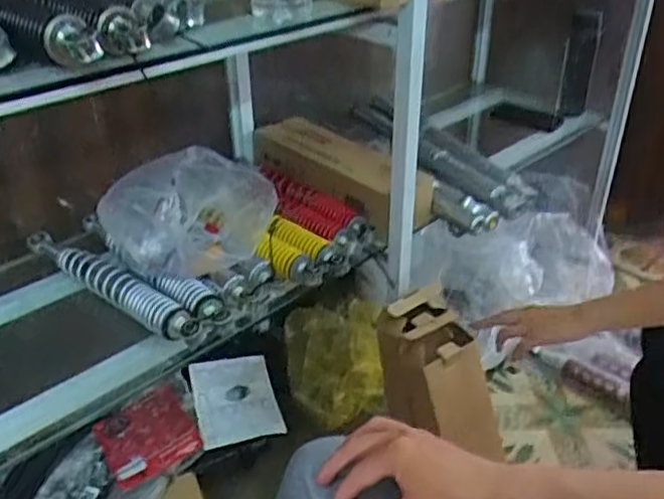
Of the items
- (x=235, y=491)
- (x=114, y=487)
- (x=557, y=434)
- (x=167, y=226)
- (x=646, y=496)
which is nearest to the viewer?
(x=646, y=496)

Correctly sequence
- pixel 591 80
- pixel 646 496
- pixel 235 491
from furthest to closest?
1. pixel 591 80
2. pixel 235 491
3. pixel 646 496

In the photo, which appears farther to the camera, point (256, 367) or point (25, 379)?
point (256, 367)

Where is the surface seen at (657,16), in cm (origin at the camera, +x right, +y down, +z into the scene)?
(100.6, -72.0, 201.8)

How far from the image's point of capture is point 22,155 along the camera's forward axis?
2.933 ft

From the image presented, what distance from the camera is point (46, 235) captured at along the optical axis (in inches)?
34.96

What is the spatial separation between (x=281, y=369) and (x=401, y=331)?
1.063ft

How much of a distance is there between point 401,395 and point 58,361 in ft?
1.54

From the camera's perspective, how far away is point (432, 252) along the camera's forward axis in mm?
1219

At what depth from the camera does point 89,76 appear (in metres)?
0.55

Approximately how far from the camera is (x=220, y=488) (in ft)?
3.46

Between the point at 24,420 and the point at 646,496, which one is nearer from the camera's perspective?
the point at 646,496

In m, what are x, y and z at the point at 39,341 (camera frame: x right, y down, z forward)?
(-0.366, 0.115, 0.818)

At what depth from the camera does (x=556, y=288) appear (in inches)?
52.35

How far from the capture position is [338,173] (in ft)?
3.01

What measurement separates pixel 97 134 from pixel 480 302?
73.3 cm

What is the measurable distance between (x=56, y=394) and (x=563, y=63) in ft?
5.24

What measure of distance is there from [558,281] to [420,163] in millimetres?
494

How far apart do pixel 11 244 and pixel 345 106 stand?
556mm

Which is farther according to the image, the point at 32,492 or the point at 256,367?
the point at 256,367

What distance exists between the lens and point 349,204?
94.8cm

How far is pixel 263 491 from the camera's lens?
3.540ft

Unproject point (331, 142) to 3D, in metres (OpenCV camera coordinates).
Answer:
(-0.001, -0.158, 0.962)
